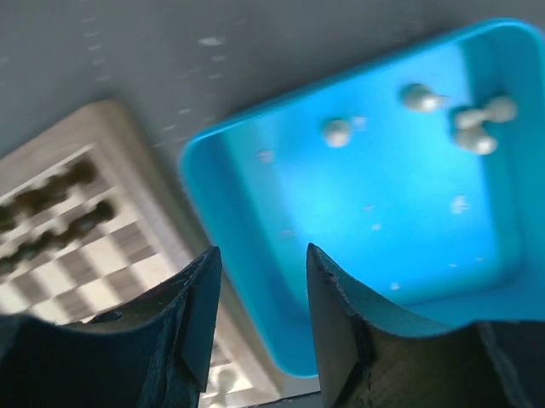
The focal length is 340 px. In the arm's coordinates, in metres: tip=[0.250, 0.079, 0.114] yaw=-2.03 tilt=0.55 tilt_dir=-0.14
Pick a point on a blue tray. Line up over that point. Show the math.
Blue tray: pixel (375, 200)
Where the gripper would land: (292, 187)
Error right in the picture: about 0.059 m
Error up in the picture: about -0.006 m
Picture right, in the arm's axes = (cos(yaw), sin(yaw)) = (cos(-2.03), sin(-2.03)) = (-0.443, -0.896)
Picture up, in the arm's axes = (-sin(yaw), cos(yaw)) = (0.896, -0.443)
Move = error right * picture right + error up * picture up = 0.059 * (-0.443, -0.896) + (-0.006) * (0.896, -0.443) = (-0.032, -0.050) m
Goal = tip + move = (0.250, 0.079) + (-0.032, -0.050) = (0.218, 0.029) m
Length of the move = sqrt((-0.032)^2 + (-0.050)^2) = 0.059 m
Lined up before moving (within 0.02 m)? 0.059 >= 0.02, so no
